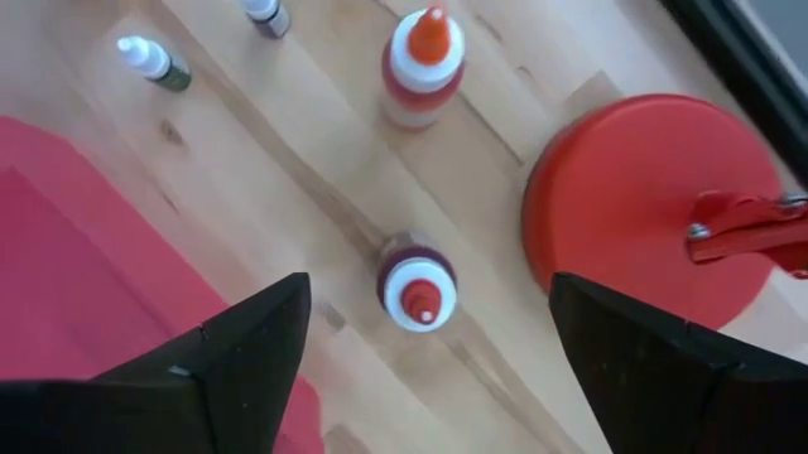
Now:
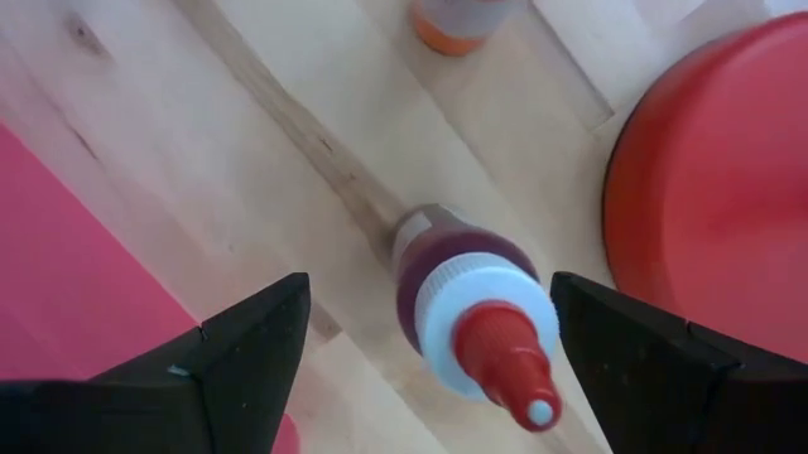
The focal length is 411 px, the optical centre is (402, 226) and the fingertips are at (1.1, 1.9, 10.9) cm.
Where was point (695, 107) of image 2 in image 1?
[570, 160]
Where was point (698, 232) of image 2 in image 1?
[583, 240]
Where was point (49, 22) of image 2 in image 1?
[150, 127]
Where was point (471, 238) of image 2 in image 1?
[418, 252]
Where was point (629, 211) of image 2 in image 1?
[536, 228]
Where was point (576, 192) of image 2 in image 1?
[503, 217]
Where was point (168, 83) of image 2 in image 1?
[225, 161]
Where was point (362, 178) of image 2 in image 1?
[357, 217]
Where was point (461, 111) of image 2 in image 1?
[421, 169]
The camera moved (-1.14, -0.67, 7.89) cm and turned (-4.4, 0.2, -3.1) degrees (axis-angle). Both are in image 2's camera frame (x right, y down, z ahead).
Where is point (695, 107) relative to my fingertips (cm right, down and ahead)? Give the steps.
Same point in image 1: (570, 160)
Lens distortion: small
Corrected for the turn = (570, 160) rotated by (4.4, -0.2, 3.1) degrees = (575, 137)
Shift in x = 575 − 695 = -120 px
Pixels from centre = 575 − 402 = 173 px
Depth = (focal length × move right − pixels from centre × move ahead) / shift = (411 × (-1.14) − 173 × 7.89) / (-120) = (-468.54 − 1364.97) / (-120) = -1833.51 / (-120) = 15.3 cm
Right of the camera ≈ 11.1 cm
Down from the camera ≈ -4.5 cm
From the fingertips = (right, down, depth) − fingertips = (11.1, -4.5, 15.3) − (1.1, 1.9, 10.9) = (10.0, -6.4, 4.4) cm
Between the fingers? no
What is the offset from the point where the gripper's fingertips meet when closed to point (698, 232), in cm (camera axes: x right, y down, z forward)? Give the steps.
Same point in image 1: (583, 240)
Lens distortion: small
Corrected for the turn = (583, 240) rotated by (4.4, -0.2, 3.1) degrees = (581, 218)
Shift in x = 581 − 698 = -117 px
Pixels from centre = 581 − 402 = 179 px
Depth = (focal length × move right − pixels from centre × move ahead) / shift = (411 × (-1.14) − 179 × 7.89) / (-117) = (-468.54 − 1412.31) / (-117) = -1880.85 / (-117) = 16.1 cm
Right of the camera ≈ 11.8 cm
Down from the camera ≈ 0.2 cm
From the fingertips = (right, down, depth) − fingertips = (11.8, 0.2, 16.1) − (1.1, 1.9, 10.9) = (10.7, -1.7, 5.2) cm
Between the fingers? no
